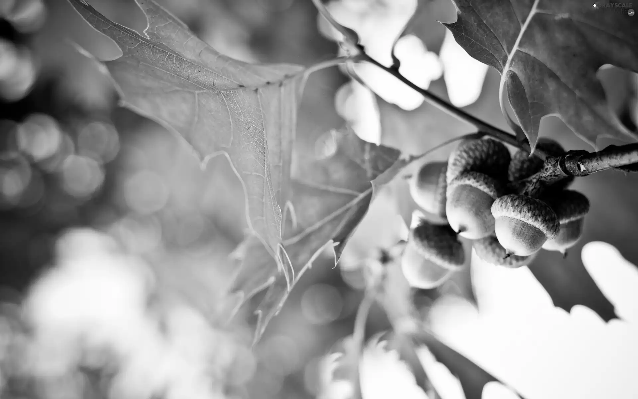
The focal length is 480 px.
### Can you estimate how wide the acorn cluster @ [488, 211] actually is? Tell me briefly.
About 39 millimetres.

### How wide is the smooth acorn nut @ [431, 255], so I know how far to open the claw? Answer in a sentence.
I'd put it at 14 millimetres.

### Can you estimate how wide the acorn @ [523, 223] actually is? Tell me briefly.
Best guess: 13 millimetres.

